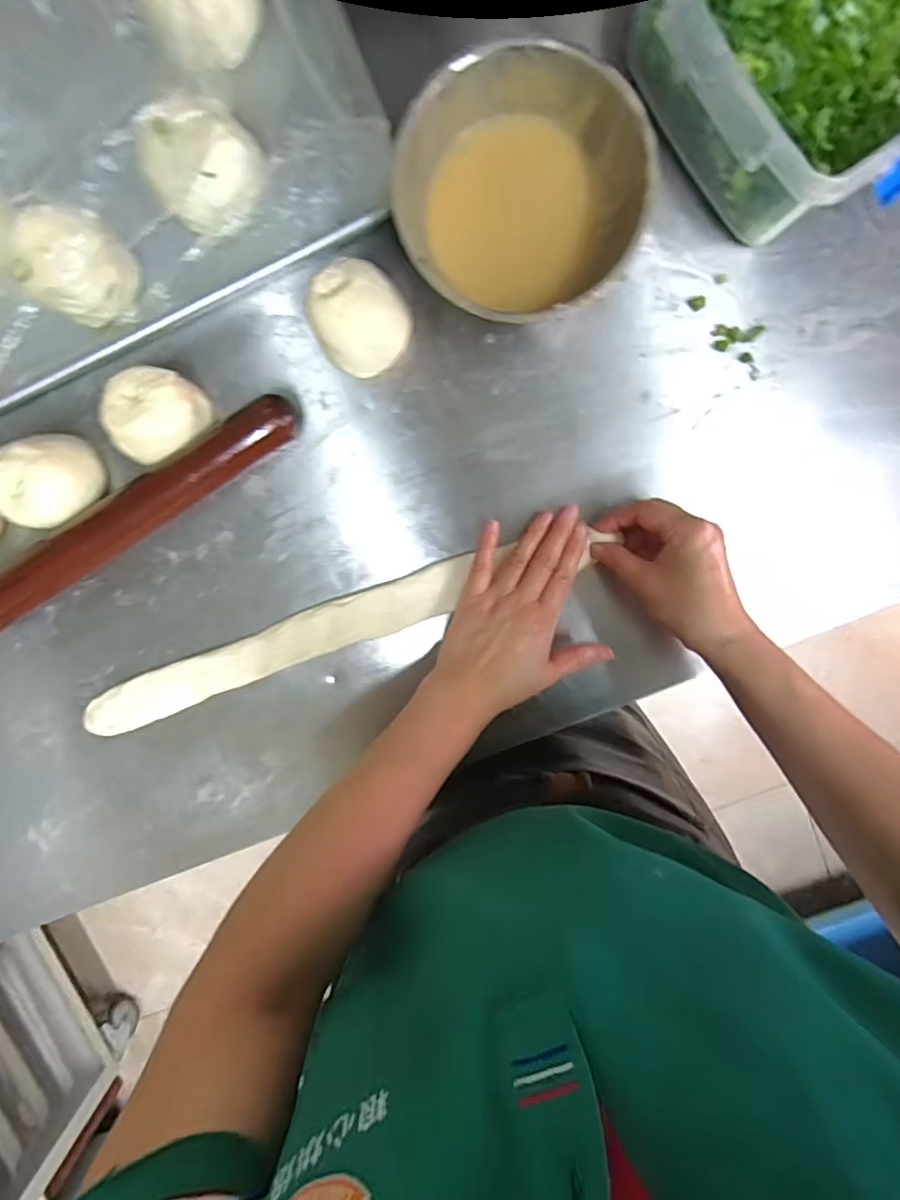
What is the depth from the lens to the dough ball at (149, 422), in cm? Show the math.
Edge pixels: (111, 444), (196, 385)
Physical span across the line of sight ≈ 8.1 cm
Span in the image = sqrt((196 - 111)^2 + (444 - 385)^2) = 103 px
Focal length ≈ 550 px
Distance = focal length * physical span / span in the image = 550 * 8.1 / 103 = 43.3 cm
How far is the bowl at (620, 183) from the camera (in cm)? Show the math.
Edge pixels: (523, 37), (523, 322)
Physical span across the line of sight ≈ 20.2 cm
Span in the image = 322 - 37 = 285 px
Distance = focal length * physical span / span in the image = 550 * 20.2 / 285 = 39.0 cm
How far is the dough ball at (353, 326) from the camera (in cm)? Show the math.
Edge pixels: (326, 266), (391, 369)
Physical span across the line of sight ≈ 9.2 cm
Span in the image = sqrt((391 - 326)^2 + (369 - 266)^2) = 122 px
Distance = focal length * physical span / span in the image = 550 * 9.2 / 122 = 41.5 cm
